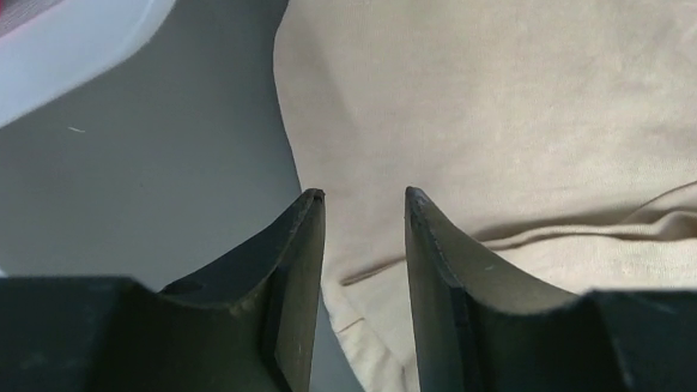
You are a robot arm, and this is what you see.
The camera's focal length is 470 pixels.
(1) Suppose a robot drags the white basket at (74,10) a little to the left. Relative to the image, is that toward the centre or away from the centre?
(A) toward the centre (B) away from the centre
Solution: (B) away from the centre
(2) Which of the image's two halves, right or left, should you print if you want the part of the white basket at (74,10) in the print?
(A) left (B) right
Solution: (A) left
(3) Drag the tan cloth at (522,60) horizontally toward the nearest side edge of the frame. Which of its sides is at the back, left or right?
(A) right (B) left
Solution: (B) left
